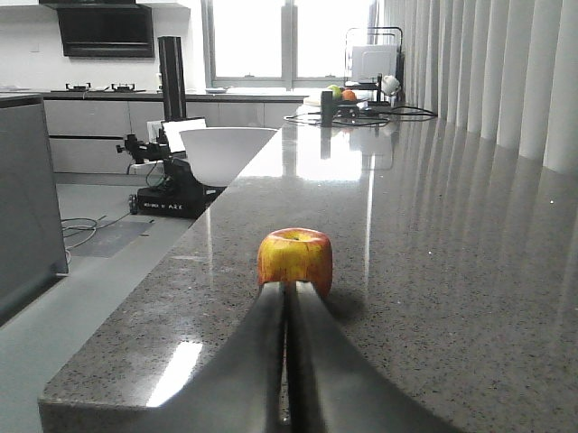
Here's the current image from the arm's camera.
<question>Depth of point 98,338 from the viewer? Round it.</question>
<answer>Looks like 34 centimetres.</answer>
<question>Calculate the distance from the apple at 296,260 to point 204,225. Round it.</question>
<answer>Just about 27 centimetres.</answer>
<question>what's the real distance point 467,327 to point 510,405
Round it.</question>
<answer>I get 9 centimetres.</answer>
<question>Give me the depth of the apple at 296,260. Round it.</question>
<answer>Depth: 36 centimetres.</answer>
